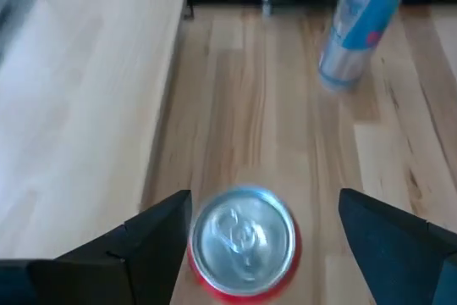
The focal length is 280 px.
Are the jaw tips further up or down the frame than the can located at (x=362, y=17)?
down

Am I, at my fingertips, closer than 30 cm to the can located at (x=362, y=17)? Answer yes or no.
yes

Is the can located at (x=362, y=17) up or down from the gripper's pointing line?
up

